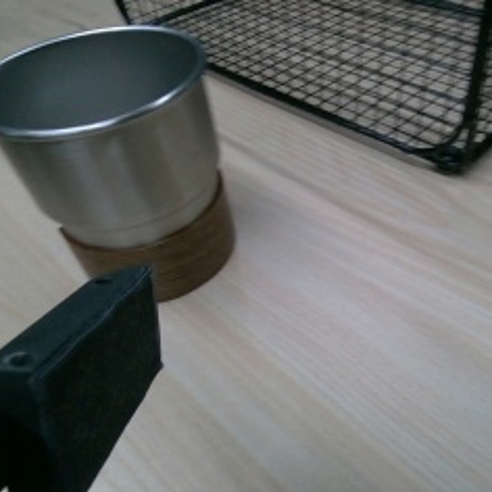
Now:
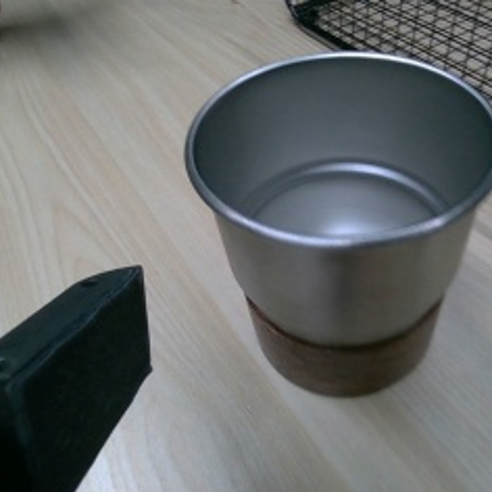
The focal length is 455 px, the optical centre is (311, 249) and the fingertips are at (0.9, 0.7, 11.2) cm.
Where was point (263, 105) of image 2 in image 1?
[43, 75]
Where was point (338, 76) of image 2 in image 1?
[99, 48]
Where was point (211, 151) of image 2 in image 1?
out of view
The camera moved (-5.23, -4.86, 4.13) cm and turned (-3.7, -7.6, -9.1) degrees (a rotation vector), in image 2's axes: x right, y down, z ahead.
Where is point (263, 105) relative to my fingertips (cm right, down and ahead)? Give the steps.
Match in image 1: (43, 75)
Lens distortion: small
With the camera's turn undone = (43, 75) rotated by (3.7, 7.6, 9.1) degrees = (143, 18)
Parallax in x = 143 − 263 = -120 px
Pixels from centre = 143 − 311 = -168 px
Depth = (focal length × move right − pixels from centre × move ahead) ÷ parallax = (455 × (-5.23) − (-168) × 4.13) ÷ (-120) = (-2379.65 − (-693.84)) ÷ (-120) = -1685.81 ÷ (-120) = 14.0 cm
Right of the camera = (x − centre x) × depth ÷ focal length = (263 − 311) × 14.0 ÷ 455 = -1.5 cm
Down from the camera = (y − centre y) × depth ÷ focal length = (105 − 249) × 14.0 ÷ 455 = -4.4 cm
Offset = (right, down, depth) − fingertips = (-1.5, -4.4, 14.0) − (0.9, 0.7, 11.2) = (-2.4, -5.1, 2.8) cm
Between the fingers? no
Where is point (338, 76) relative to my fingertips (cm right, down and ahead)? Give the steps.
Match in image 1: (99, 48)
Lens distortion: small
With the camera's turn undone = (99, 48) rotated by (3.7, 7.6, 9.1) degrees = (198, -4)
Parallax in x = 198 − 338 = -140 px
Pixels from centre = 198 − 311 = -113 px
Depth = (focal length × move right − pixels from centre × move ahead) ÷ parallax = (455 × (-5.23) − (-113) × 4.13) ÷ (-140) = (-2379.65 − (-466.69)) ÷ (-140) = -1912.96 ÷ (-140) = 13.7 cm
Right of the camera = (x − centre x) × depth ÷ focal length = (338 − 311) × 13.7 ÷ 455 = 0.8 cm
Down from the camera = (y − centre y) × depth ÷ focal length = (76 − 249) × 13.7 ÷ 455 = -5.2 cm
Offset = (right, down, depth) − fingertips = (0.8, -5.2, 13.7) − (0.9, 0.7, 11.2) = (-0.1, -5.9, 2.5) cm
Between the fingers? no
